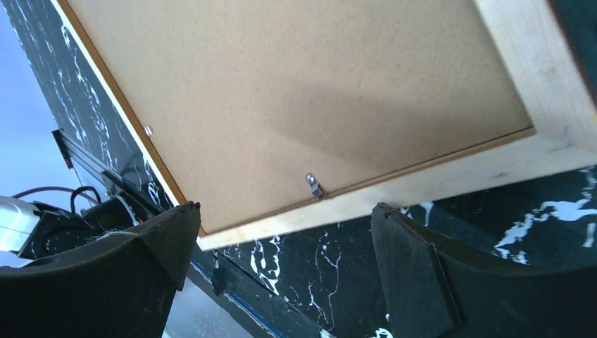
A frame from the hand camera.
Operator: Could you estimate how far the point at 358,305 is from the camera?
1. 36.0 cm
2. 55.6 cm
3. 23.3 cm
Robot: 3
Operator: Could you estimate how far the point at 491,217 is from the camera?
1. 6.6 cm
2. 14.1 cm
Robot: 2
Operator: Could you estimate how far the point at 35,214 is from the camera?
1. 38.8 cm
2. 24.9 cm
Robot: 1
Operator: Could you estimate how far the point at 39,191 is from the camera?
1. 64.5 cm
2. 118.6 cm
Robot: 1
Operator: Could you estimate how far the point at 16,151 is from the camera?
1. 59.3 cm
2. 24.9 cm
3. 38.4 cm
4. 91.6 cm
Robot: 1
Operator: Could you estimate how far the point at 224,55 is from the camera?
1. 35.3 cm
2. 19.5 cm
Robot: 2
